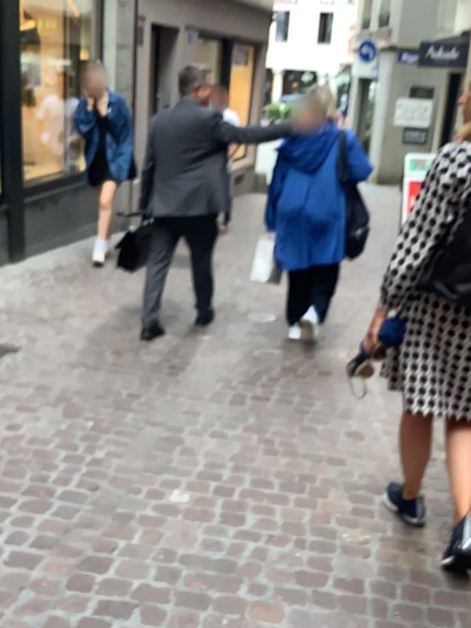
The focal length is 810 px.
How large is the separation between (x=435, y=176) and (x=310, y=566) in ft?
4.26

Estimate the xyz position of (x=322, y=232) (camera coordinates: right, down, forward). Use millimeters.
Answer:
(524, -487, 4959)

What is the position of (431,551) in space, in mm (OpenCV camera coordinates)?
(691, 834, 2843)

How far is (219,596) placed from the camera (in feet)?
7.94

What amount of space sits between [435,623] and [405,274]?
105cm

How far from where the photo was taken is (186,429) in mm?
3734

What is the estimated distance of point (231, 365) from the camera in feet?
15.6

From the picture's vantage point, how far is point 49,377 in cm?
422

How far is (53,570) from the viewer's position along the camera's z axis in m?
2.48

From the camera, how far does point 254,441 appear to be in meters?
3.66

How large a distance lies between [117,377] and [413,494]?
195 cm

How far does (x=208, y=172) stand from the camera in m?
5.00

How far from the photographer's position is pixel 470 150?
2.45 meters

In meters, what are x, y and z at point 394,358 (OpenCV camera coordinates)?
(0.51, 0.14, 2.63)

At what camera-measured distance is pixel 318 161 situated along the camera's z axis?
4890mm
